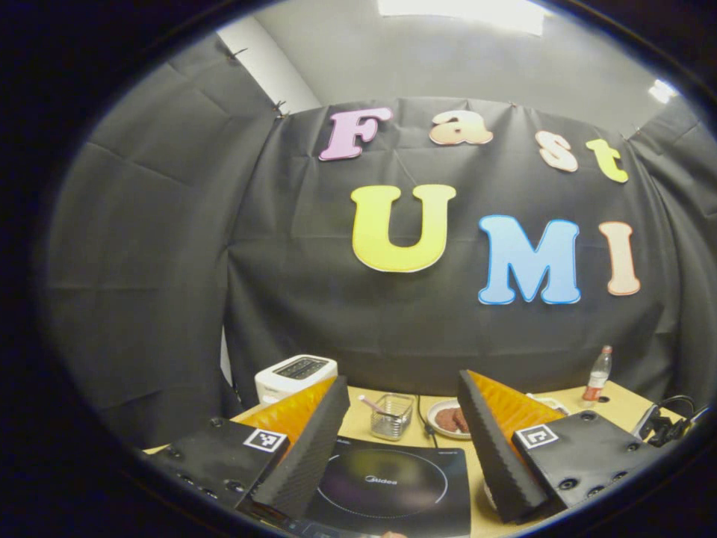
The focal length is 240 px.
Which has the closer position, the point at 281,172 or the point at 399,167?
the point at 399,167

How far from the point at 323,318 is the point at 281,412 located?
2.322 ft

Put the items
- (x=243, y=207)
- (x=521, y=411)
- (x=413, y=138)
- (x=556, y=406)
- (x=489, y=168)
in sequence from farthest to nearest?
(x=243, y=207), (x=413, y=138), (x=489, y=168), (x=556, y=406), (x=521, y=411)

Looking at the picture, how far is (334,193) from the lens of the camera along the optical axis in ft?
2.797

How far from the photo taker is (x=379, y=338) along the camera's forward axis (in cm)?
73.3

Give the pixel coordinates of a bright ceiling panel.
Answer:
[464, 11]

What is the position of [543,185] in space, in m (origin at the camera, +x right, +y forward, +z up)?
(0.661, 0.631, 0.361)

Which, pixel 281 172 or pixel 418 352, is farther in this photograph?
pixel 281 172

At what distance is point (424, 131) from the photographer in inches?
31.85

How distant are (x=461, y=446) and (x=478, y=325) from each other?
41.6 centimetres

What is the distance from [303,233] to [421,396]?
2.492ft

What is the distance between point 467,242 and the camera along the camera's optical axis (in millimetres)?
696

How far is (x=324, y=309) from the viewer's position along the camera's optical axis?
796mm

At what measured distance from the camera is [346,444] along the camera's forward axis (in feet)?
1.176

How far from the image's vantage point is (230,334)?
2.923 ft

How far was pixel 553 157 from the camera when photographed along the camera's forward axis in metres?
0.625

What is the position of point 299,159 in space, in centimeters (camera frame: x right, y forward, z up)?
(-28.5, 95.2, 55.3)

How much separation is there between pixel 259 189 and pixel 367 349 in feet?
2.869
